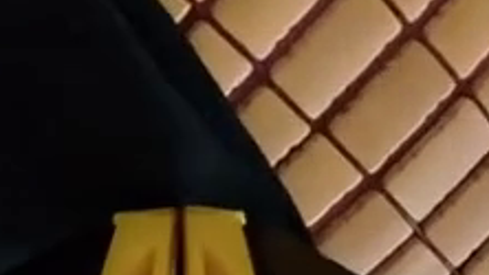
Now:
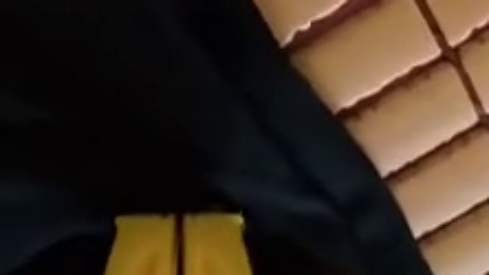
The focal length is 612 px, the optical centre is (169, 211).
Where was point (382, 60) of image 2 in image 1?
out of view
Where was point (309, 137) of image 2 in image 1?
out of view
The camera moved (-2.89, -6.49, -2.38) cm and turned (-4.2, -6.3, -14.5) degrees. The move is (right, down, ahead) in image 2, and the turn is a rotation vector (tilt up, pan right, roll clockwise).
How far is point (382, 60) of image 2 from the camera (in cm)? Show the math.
Match in image 1: out of view, so can't triangulate
Estimated depth ≈ 13.7 cm
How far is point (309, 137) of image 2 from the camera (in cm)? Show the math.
Match in image 1: out of view, so can't triangulate
Estimated depth ≈ 14.5 cm
